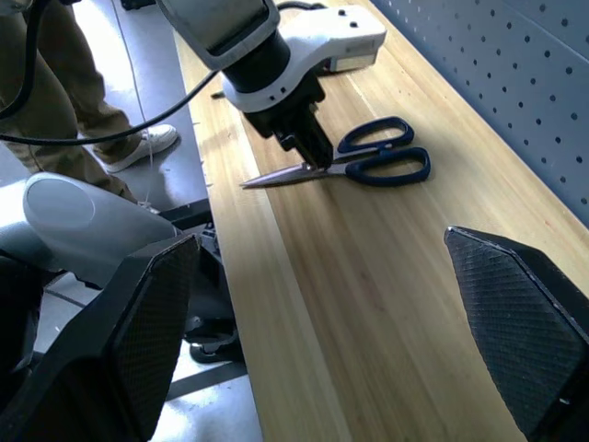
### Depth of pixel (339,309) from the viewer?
Depth: 0.272m.

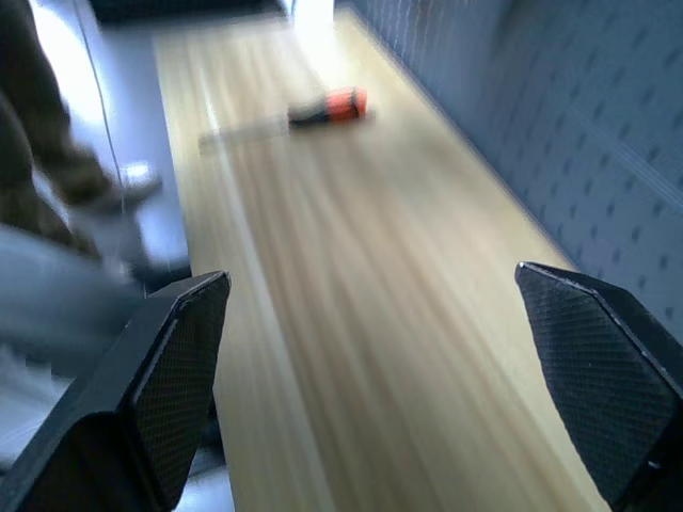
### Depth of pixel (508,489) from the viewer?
Depth: 0.238m.

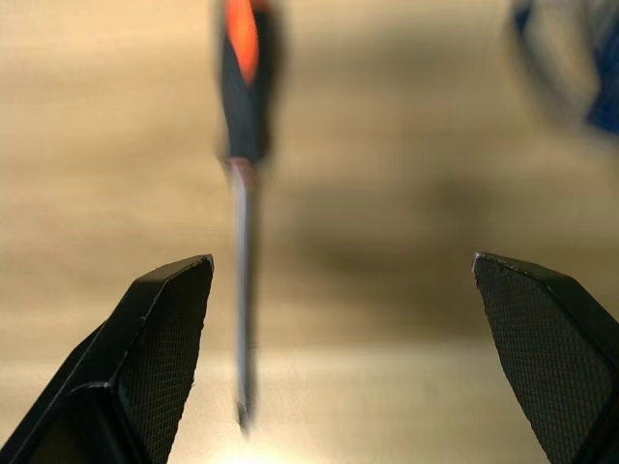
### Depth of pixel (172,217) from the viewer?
Depth: 0.161m.

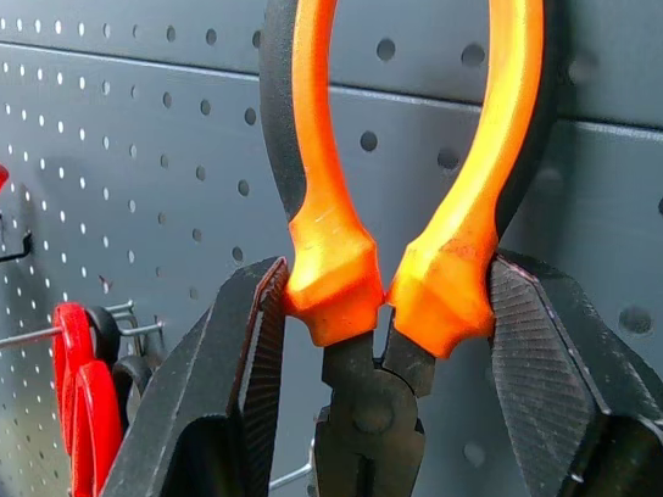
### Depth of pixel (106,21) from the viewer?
Depth: 0.200m.

